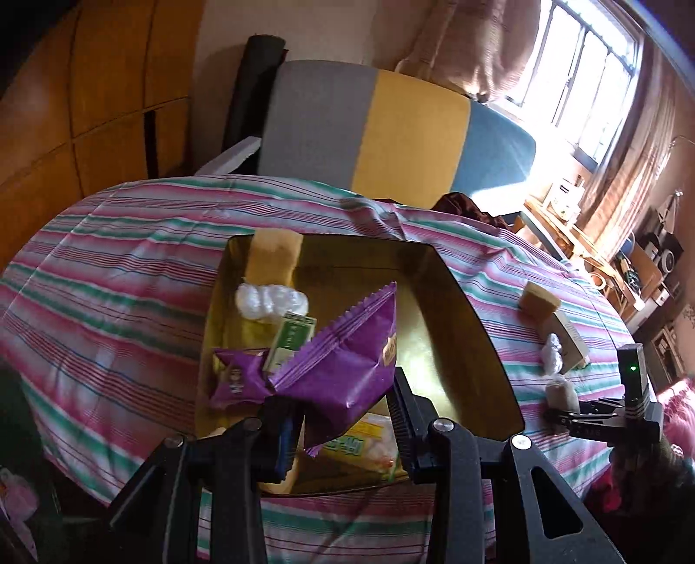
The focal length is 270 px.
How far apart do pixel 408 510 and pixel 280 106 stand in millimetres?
1110

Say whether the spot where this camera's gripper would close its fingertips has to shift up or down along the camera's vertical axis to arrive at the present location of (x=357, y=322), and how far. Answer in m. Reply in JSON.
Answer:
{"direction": "up", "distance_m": 0.028}

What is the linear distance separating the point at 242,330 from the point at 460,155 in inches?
39.21

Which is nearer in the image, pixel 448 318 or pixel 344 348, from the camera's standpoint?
pixel 344 348

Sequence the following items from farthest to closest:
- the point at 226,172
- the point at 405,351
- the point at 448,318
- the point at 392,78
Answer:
1. the point at 392,78
2. the point at 226,172
3. the point at 448,318
4. the point at 405,351

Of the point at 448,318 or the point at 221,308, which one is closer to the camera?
the point at 221,308

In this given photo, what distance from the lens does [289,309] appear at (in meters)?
0.267

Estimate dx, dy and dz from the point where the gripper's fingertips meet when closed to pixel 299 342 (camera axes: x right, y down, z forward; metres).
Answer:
(-0.041, 0.000, 0.103)

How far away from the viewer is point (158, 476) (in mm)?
49

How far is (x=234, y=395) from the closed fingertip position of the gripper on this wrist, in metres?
0.115

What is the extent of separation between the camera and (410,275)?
0.382 metres

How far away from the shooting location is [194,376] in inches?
8.77

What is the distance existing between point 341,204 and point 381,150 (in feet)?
1.735

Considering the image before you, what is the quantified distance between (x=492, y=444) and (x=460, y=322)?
25.4 cm

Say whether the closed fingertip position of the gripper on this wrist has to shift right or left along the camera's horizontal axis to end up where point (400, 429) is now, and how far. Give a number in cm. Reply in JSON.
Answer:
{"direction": "right", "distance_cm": 1.8}

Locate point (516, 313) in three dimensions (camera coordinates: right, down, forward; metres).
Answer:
(0.295, 0.017, 0.393)

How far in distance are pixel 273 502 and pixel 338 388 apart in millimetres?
162

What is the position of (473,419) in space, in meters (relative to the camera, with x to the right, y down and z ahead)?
(0.137, 0.125, 0.244)

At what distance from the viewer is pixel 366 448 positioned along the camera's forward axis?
18.0 cm

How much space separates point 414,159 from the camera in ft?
2.838

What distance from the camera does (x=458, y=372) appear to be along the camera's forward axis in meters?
0.283

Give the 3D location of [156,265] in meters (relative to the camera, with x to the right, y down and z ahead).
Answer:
(-0.264, -0.054, 0.304)

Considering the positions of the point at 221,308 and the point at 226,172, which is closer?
the point at 221,308

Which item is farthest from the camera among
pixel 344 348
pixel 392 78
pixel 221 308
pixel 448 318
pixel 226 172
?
pixel 392 78

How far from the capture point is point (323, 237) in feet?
1.066

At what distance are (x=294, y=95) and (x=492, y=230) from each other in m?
0.812

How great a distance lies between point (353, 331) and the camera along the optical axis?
0.307 feet
